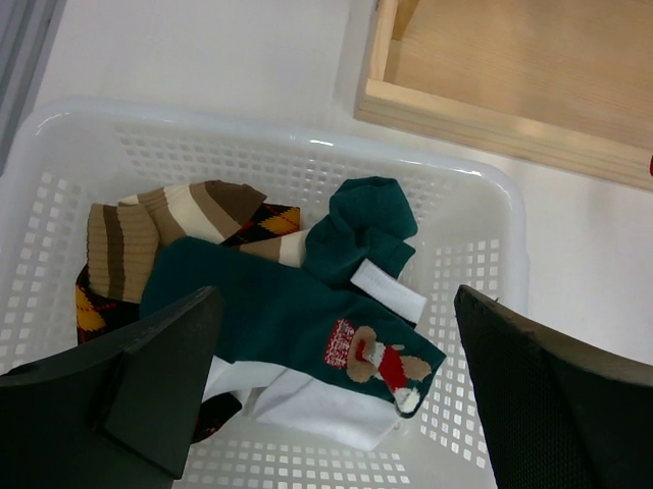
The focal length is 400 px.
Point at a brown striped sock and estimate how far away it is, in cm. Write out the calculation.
Pixel: (123, 236)
Edge pixels: (121, 299), (123, 205)
Span in pixels = sqrt((123 - 121)**2 + (299 - 205)**2) = 94 px
Real span ~ 7.1 cm
Distance = focal length * real span / span in pixels = 400 * 7.1 / 94 = 30.2 cm
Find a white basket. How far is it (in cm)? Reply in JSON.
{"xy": [83, 152], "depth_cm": 27.9}
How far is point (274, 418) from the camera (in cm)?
32.3
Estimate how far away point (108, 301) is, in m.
0.298
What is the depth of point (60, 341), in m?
0.289
